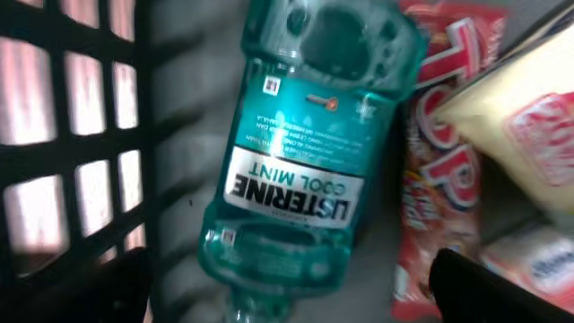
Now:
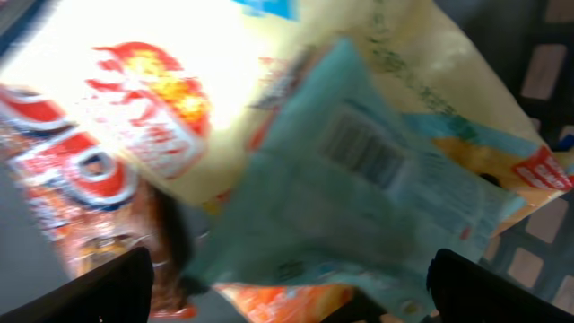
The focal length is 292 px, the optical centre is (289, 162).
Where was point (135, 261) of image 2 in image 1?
on the gripper
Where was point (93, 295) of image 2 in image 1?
on the gripper
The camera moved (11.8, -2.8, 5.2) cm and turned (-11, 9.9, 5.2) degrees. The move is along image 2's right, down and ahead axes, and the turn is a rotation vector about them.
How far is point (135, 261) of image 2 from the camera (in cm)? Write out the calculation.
Match in image 1: it moves with the camera, so can't triangulate
Depth by eye ≈ 9.0 cm
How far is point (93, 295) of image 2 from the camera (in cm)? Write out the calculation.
Match in image 1: it moves with the camera, so can't triangulate
Depth by eye ≈ 7.1 cm
